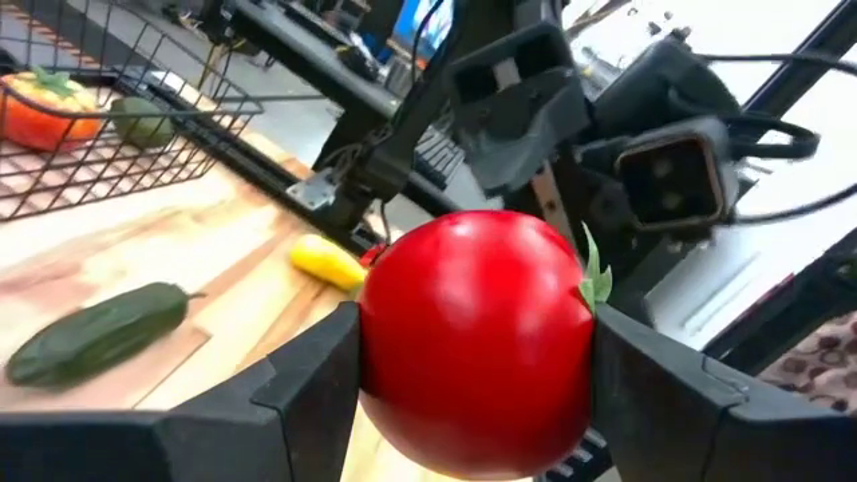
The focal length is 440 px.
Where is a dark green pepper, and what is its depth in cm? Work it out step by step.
Location: (99, 335)
Opposite edges: (90, 307), (116, 363)
Size in pixels = √((116 − 90)² + (363 − 307)²) = 62 px
Real size ≈ 4.2 cm
Distance = focal length × real size ÷ size in pixels = 440 × 4.2 ÷ 62 = 29.8 cm
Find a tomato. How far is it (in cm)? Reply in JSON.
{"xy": [477, 323], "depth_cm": 8.7}
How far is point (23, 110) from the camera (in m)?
0.39
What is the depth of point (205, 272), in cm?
43.4
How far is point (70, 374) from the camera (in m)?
0.27
